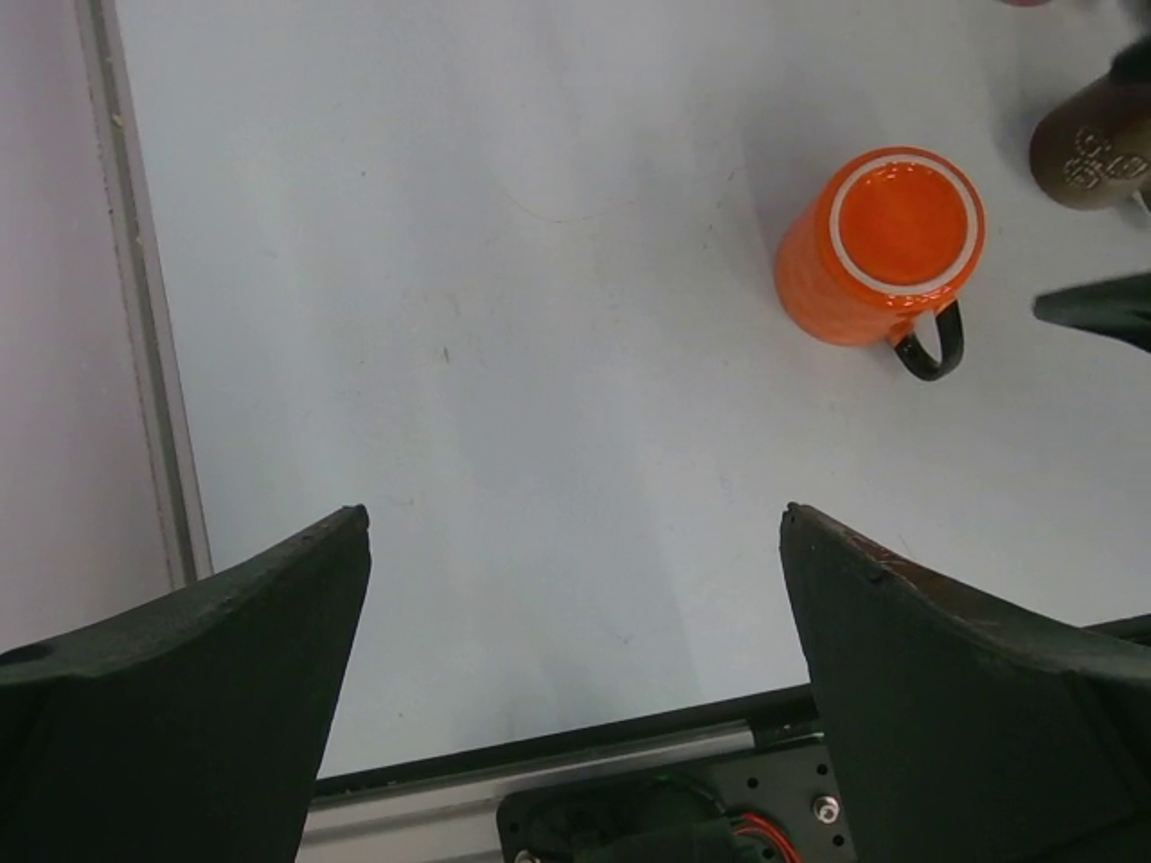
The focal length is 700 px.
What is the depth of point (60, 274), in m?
0.423
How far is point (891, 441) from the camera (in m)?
0.411
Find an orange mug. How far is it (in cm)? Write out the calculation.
Position in the image: (885, 250)
Edges: (854, 344), (929, 151)
Apparent size = sqrt((929 - 854)^2 + (344 - 151)^2) = 207 px
True size ≈ 10.5 cm
Distance from the camera = focal length * true size / apparent size = 700 * 10.5 / 207 = 35.5 cm
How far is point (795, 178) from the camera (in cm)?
42.3
